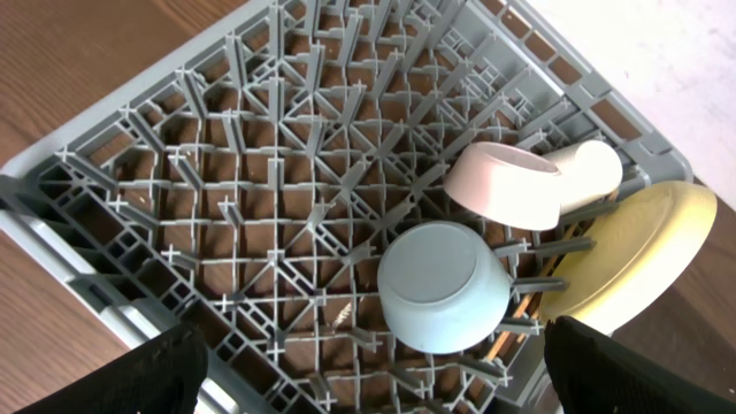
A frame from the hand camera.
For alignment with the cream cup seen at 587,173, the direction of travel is right.
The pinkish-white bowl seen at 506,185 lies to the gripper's right.
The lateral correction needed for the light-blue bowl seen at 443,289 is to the right.
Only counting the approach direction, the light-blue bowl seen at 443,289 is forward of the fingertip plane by one hundred sixty-eight millimetres.
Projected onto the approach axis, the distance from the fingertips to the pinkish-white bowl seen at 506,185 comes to two hundred thirty-seven millimetres.
